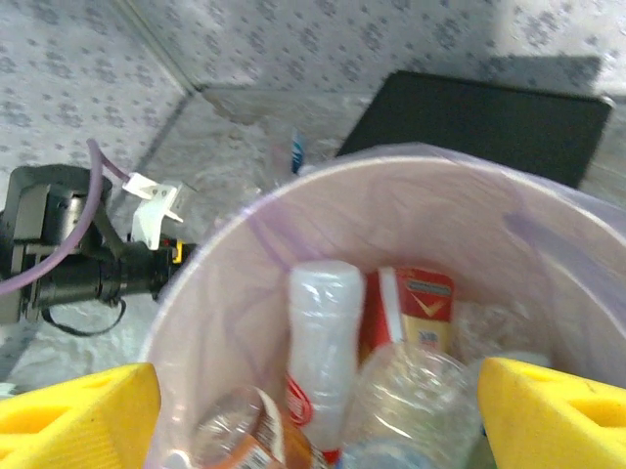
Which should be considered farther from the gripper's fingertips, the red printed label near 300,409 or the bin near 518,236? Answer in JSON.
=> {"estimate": "red printed label"}
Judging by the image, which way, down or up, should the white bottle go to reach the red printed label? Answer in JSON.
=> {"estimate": "down"}
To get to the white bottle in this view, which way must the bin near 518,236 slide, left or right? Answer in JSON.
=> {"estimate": "left"}
